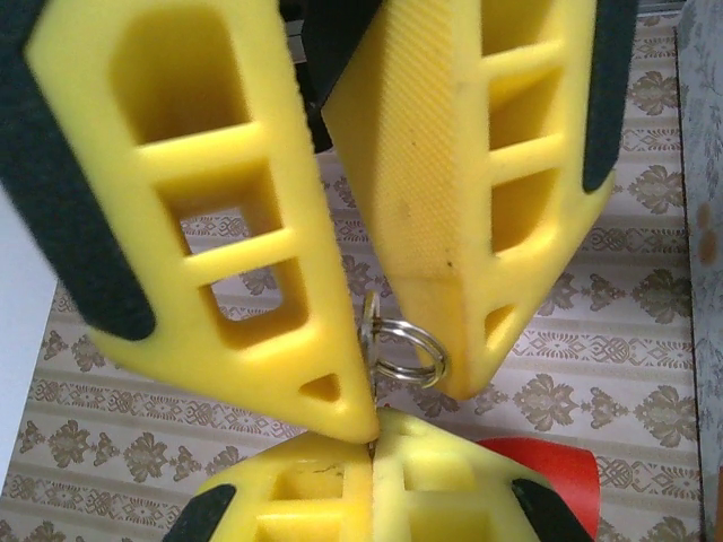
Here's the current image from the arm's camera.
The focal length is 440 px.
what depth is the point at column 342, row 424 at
59 mm.
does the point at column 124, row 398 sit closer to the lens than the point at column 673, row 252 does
No.
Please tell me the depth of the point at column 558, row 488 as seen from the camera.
317 mm.
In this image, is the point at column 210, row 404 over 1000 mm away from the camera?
No.
